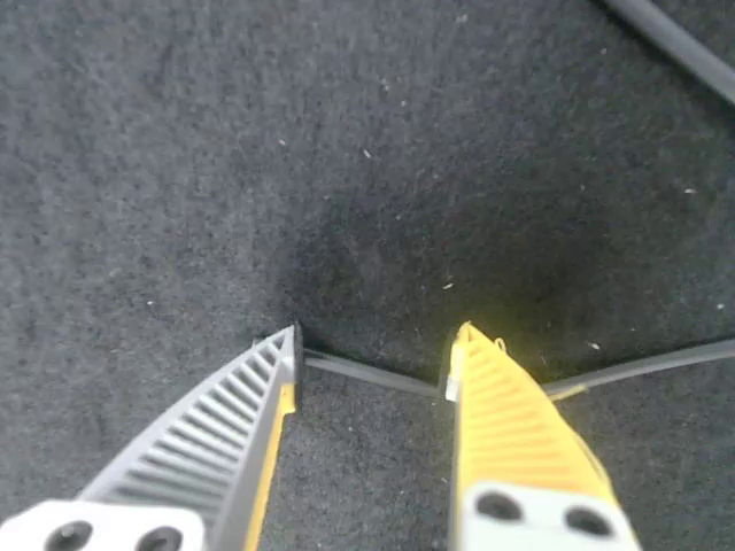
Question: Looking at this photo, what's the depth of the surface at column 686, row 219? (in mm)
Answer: 120 mm or so.

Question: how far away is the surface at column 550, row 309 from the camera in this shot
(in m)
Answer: Roughly 0.129 m.

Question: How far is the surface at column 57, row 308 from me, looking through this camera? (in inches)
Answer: It's 5.1 in away.

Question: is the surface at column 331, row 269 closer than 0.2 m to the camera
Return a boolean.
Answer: True

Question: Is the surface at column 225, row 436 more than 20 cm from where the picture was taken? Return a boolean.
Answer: False

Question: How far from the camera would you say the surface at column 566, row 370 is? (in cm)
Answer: It's roughly 13.6 cm from the lens.

